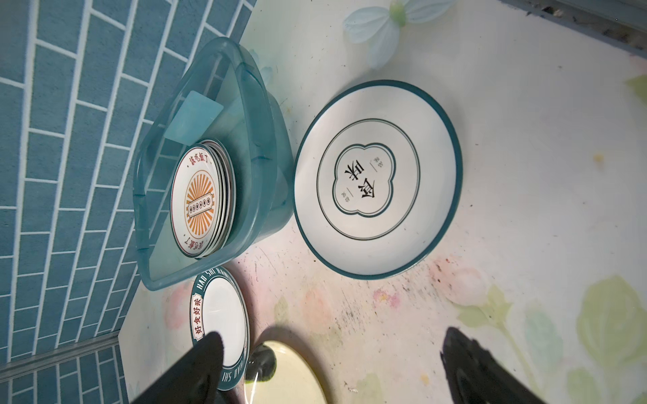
**Gripper pointing at the clover plate @ x=378, y=178 with under 3 centimetres of offset from its axis? Return a boolean.**
False

